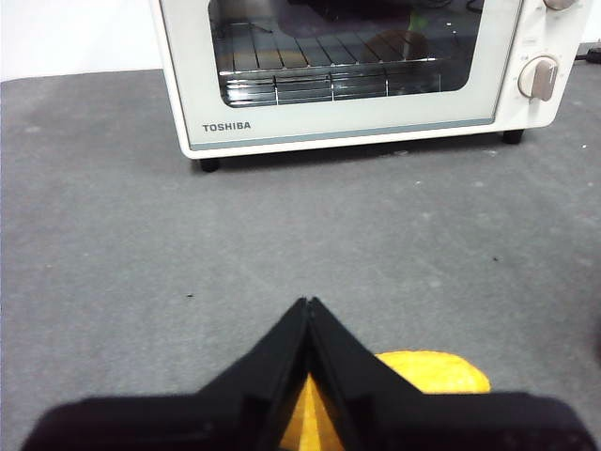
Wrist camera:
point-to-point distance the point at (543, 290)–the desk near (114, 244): 31.4 cm
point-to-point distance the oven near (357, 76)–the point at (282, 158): 11.5 cm
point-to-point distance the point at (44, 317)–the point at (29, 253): 7.7 cm
